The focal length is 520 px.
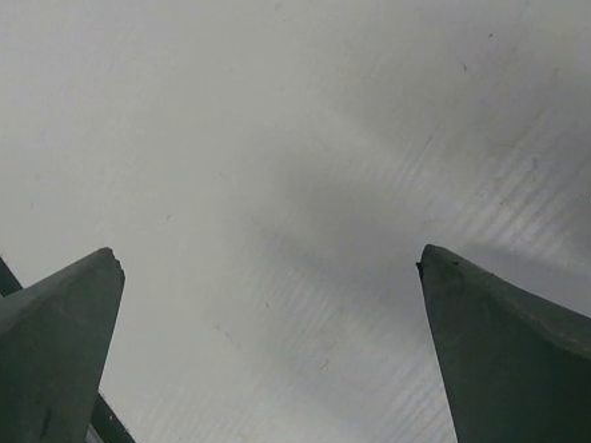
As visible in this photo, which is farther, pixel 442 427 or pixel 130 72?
pixel 130 72

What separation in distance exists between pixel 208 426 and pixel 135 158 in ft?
0.437

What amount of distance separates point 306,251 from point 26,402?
0.133 meters

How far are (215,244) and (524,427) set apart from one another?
0.164m

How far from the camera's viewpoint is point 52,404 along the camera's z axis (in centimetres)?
10.5

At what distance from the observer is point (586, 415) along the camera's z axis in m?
0.074

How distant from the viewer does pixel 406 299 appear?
194mm

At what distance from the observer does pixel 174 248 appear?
0.247 meters

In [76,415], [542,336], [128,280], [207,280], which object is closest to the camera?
[542,336]

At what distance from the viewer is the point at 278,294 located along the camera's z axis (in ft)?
0.720

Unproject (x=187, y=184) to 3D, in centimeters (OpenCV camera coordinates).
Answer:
(-5.1, -1.7, 24.4)

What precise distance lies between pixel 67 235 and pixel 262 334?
0.438 feet

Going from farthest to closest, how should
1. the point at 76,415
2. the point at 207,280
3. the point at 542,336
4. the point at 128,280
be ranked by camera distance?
the point at 128,280, the point at 207,280, the point at 76,415, the point at 542,336

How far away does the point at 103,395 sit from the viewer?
10.55 inches

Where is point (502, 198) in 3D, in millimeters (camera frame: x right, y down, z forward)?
(70, -8, 179)

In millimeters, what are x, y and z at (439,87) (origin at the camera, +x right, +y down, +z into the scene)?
(52, -49, 189)

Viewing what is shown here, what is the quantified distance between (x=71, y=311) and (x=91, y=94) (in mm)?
197

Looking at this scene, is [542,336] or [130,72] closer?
[542,336]

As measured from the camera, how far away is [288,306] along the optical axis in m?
0.217

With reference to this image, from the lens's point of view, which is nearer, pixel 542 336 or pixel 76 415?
pixel 542 336

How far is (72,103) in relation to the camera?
0.284m

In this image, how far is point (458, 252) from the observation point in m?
0.185

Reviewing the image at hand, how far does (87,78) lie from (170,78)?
2.39 inches
